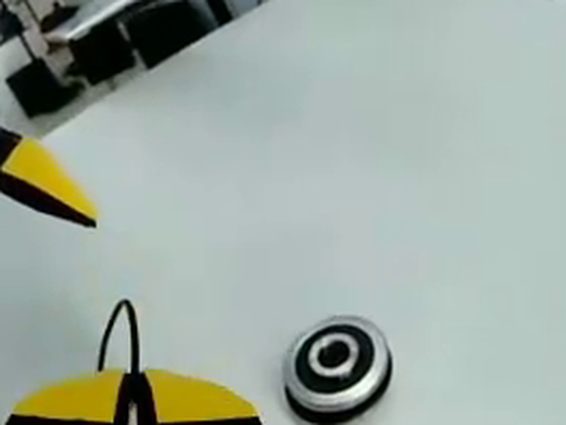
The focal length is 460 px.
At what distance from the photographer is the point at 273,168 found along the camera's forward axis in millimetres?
317

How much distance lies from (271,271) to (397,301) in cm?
7.2

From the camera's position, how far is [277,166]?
1.045 feet

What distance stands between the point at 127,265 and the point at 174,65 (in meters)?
0.402

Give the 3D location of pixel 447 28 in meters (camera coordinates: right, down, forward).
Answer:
(0.174, -0.168, 0.407)

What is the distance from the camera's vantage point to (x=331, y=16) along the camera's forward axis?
1.775ft

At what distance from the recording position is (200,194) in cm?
31.8

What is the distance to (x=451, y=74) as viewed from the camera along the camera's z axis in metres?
0.342

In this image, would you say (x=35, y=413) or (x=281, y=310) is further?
(x=281, y=310)

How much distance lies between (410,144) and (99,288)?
0.717ft

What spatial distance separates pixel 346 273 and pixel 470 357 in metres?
0.079

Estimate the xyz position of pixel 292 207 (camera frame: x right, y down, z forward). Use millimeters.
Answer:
(6, -3, 278)

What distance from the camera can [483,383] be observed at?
159mm

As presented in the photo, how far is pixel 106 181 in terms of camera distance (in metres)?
0.379

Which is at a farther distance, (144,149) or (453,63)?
(144,149)

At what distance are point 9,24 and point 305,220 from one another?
383.3 centimetres

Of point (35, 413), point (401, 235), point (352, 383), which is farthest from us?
point (401, 235)

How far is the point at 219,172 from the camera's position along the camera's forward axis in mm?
332

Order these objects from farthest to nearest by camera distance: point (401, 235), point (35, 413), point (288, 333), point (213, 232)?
1. point (213, 232)
2. point (401, 235)
3. point (288, 333)
4. point (35, 413)

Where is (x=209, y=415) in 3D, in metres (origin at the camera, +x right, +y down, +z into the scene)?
(-0.012, 0.041, 0.086)

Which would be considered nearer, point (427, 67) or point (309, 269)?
point (309, 269)

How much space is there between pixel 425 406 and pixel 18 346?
0.751 ft

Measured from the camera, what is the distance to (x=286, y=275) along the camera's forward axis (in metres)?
0.236
